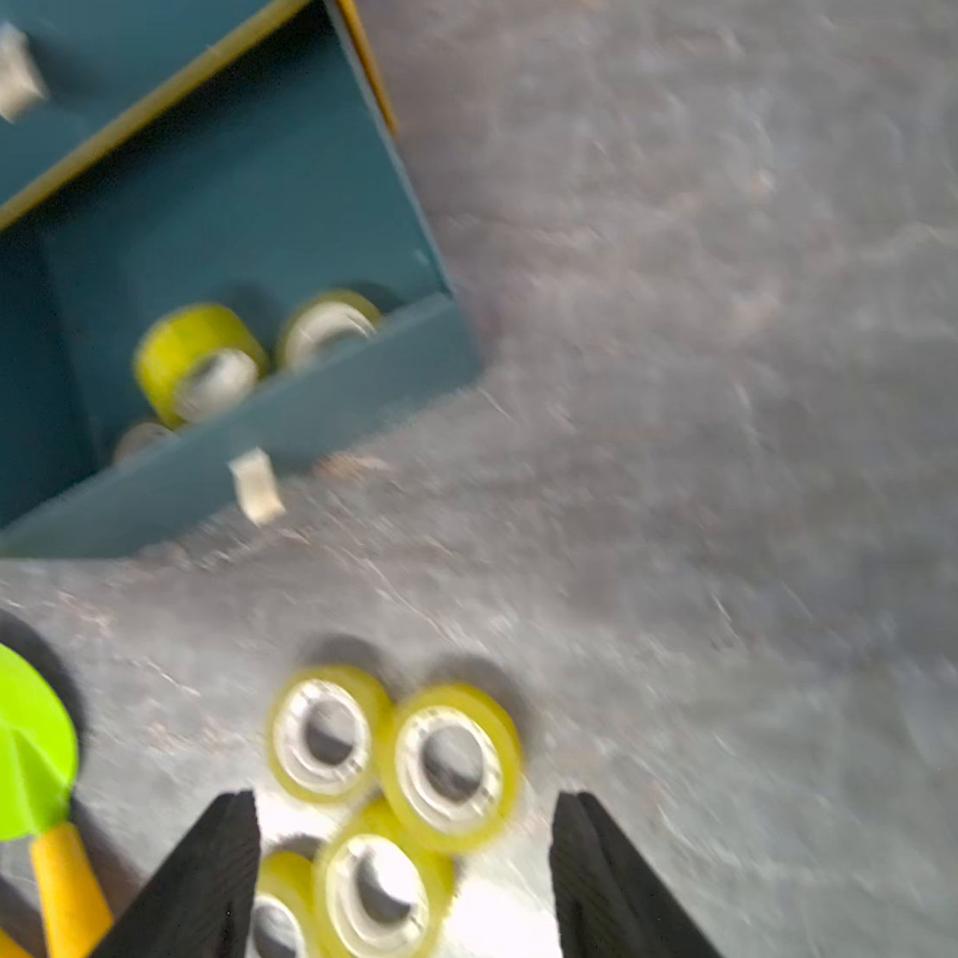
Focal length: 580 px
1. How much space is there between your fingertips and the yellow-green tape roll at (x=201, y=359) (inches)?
6.8
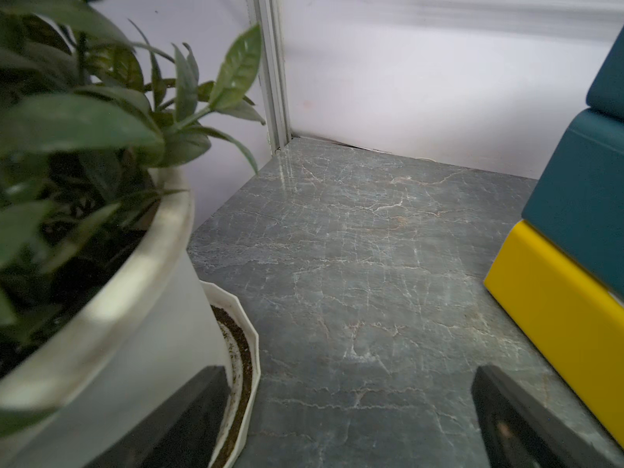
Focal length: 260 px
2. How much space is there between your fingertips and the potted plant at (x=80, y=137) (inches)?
3.7
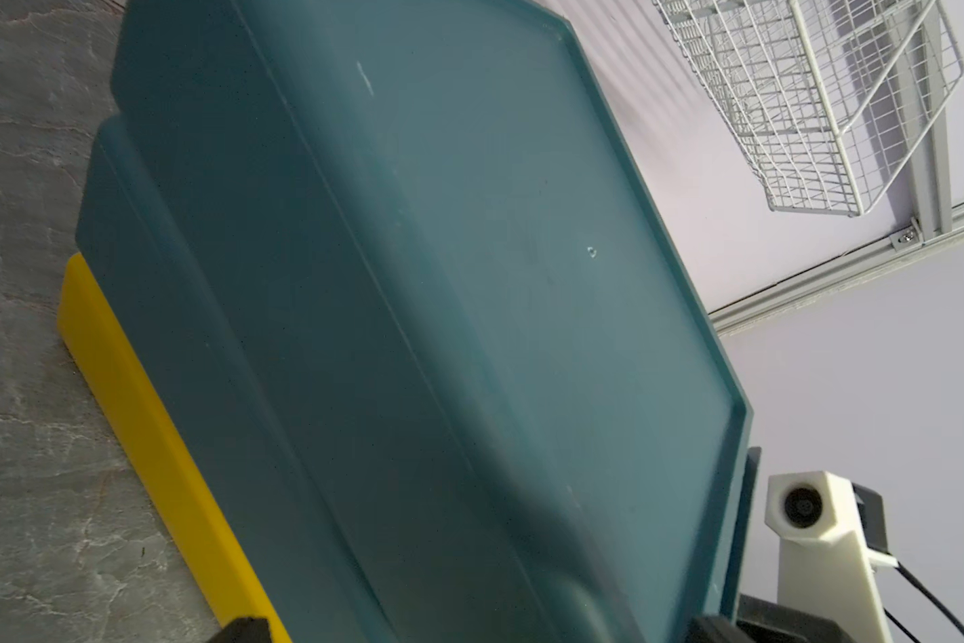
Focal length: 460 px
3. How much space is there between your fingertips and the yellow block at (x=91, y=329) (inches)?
7.9
